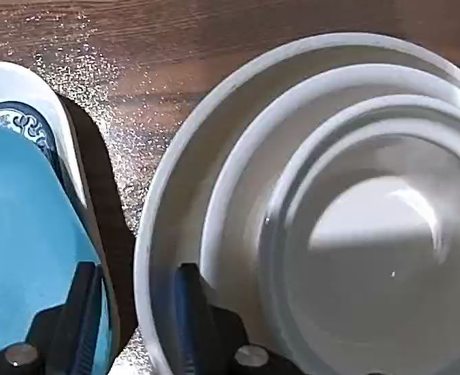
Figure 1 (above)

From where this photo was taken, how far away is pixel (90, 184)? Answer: 16.8 centimetres.
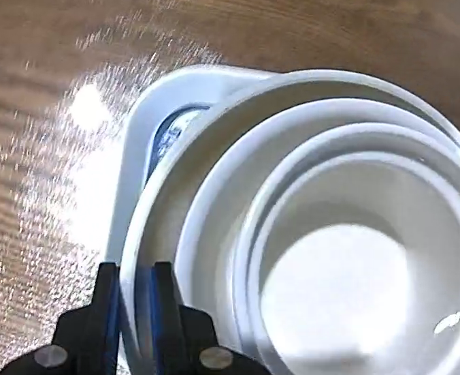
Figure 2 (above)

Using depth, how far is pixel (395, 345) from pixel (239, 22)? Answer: 19.2 centimetres.
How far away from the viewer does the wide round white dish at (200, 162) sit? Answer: 12.8 centimetres.
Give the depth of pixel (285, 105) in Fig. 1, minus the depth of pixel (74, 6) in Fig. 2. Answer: -11.7 centimetres.
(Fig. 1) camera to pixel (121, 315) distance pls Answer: 16.2 centimetres.
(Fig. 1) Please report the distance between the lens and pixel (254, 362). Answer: 7.8 centimetres.
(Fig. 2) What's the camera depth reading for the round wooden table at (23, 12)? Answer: 22.4 centimetres.
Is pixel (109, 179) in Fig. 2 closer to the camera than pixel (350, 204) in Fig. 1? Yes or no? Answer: No.
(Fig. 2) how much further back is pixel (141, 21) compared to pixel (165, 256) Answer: 10.8 centimetres.
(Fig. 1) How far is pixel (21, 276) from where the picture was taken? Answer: 13.7 centimetres.
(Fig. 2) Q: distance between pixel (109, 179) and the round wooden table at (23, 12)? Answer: 12.9 centimetres.
